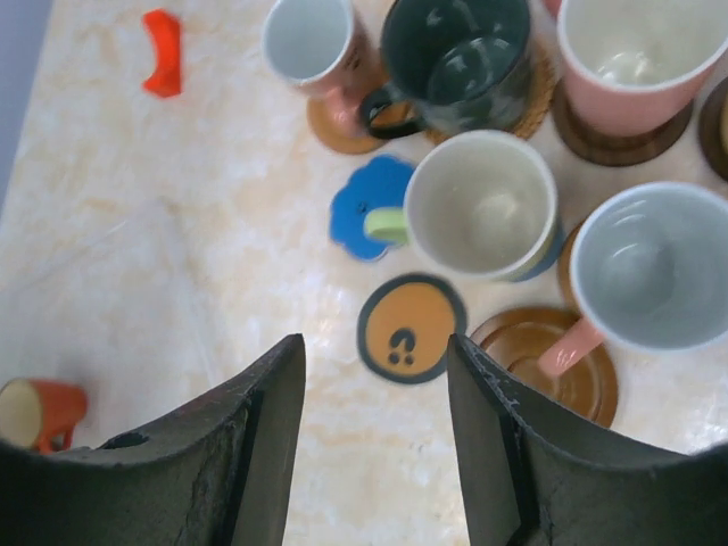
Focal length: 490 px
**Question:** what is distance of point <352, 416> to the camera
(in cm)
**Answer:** Roughly 39.5 centimetres from the viewpoint.

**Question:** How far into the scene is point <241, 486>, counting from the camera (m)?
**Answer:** Around 0.080 metres.

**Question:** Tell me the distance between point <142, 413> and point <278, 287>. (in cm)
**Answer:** ~19.0 centimetres

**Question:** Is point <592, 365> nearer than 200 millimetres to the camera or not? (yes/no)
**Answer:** No

